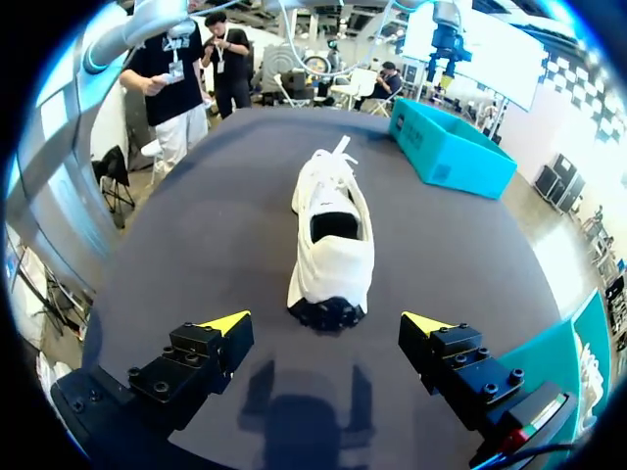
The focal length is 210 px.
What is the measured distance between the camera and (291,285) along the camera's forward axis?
0.236m

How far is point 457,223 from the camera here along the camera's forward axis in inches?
14.36

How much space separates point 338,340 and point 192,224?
0.290 m

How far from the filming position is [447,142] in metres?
0.354

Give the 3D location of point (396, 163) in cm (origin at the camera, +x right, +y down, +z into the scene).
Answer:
(18.2, -20.5, 49.6)

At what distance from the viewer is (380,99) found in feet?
9.919

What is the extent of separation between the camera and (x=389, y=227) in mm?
333

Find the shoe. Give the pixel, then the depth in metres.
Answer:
(330, 238), 0.149 metres

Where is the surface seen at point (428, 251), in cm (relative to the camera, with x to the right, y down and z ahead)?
(16.5, 1.7, 30.8)

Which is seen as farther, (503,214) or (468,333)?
(503,214)

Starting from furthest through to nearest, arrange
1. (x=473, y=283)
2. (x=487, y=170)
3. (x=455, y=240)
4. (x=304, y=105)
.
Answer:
1. (x=304, y=105)
2. (x=487, y=170)
3. (x=455, y=240)
4. (x=473, y=283)

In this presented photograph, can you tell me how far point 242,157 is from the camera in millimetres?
445

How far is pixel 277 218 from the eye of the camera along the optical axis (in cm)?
32.1

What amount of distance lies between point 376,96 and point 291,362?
13.047 ft

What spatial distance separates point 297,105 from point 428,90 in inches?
187.79

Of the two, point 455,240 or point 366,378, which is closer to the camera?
point 366,378

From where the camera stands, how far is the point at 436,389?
0.168 feet

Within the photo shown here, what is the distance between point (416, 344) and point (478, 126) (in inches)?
276.29
